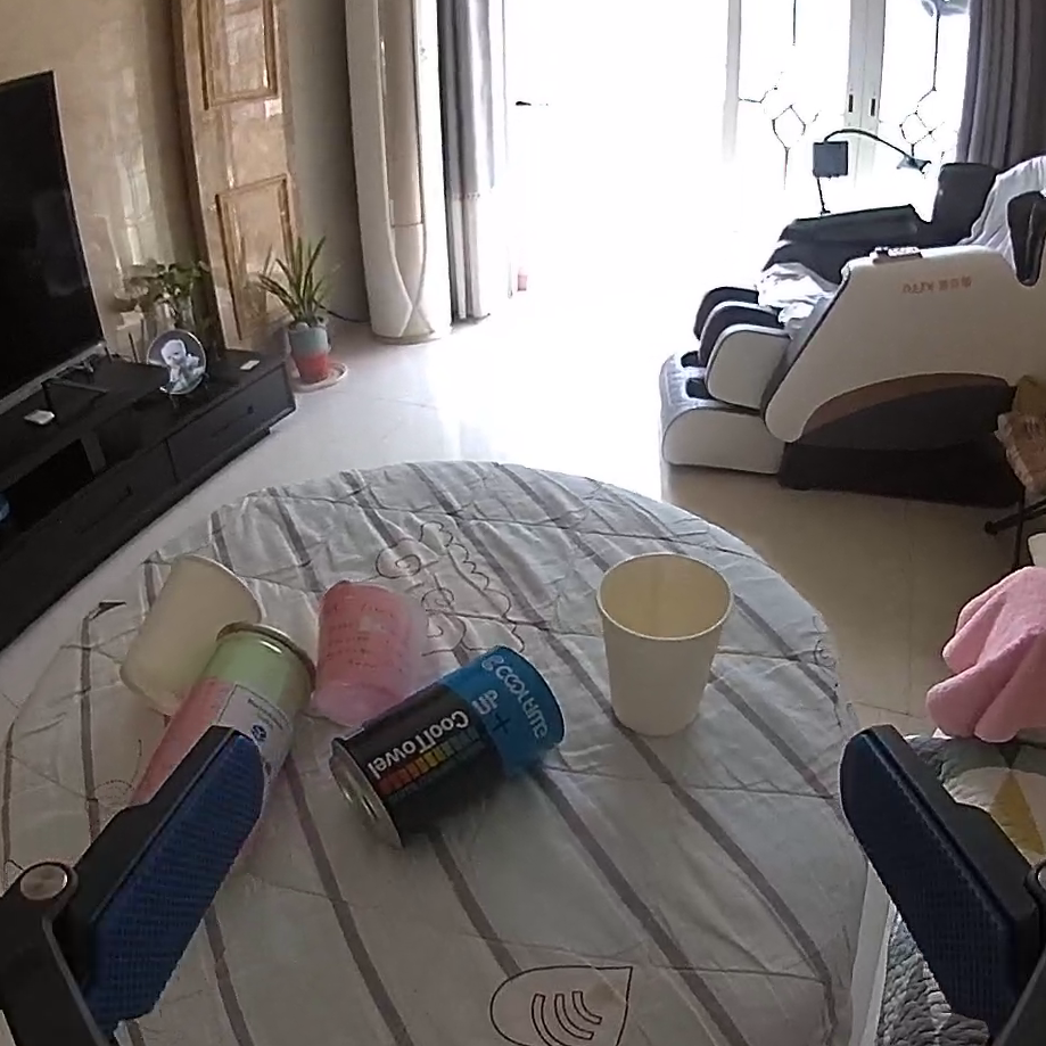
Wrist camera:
Query: If you cut out the white paper cup seen at (666, 604) and the pink cup seen at (369, 656) and pasted them in a row keeping their left-to-right order, which would be leftmost, the white paper cup seen at (666, 604) or the pink cup seen at (369, 656)?
Result: the pink cup
Query: If a visual-servo error is the pink cup seen at (369, 656)'s pixel position minus the white paper cup seen at (666, 604)'s, does the x part of that error point right or left?
Result: left
